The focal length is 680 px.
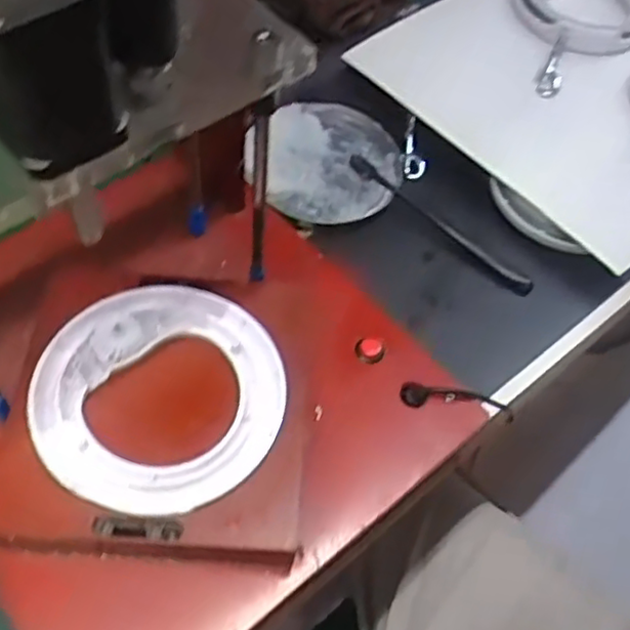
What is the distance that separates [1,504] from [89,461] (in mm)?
47

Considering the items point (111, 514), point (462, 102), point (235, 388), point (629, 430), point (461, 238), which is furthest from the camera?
point (629, 430)

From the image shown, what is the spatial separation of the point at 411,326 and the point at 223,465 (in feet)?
0.713

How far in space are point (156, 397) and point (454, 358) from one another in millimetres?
220

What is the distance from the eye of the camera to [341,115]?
0.608m

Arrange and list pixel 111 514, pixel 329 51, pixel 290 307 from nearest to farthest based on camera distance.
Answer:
pixel 111 514 < pixel 290 307 < pixel 329 51

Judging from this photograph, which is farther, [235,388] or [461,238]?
[461,238]

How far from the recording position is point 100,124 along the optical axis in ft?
0.803

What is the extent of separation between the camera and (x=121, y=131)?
0.255 meters

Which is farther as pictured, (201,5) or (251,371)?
(251,371)

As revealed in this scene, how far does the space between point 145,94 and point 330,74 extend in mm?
376

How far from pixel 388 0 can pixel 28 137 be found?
562 mm

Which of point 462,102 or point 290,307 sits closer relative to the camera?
point 290,307

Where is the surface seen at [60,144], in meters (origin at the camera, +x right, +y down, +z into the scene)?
(-0.088, -0.059, 0.239)

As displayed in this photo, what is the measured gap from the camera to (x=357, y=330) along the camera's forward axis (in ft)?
1.455

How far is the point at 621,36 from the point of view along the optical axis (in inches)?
25.68

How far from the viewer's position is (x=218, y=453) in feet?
1.155

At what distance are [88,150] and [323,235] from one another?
30.5 centimetres

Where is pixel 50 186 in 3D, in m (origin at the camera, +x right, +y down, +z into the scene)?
(-0.097, -0.047, 0.251)

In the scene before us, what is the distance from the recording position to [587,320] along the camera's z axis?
0.518 meters

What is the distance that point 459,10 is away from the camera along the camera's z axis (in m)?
0.686

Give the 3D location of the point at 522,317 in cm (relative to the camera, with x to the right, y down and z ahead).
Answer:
(15.5, 0.2, 51.9)

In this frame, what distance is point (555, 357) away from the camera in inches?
19.59
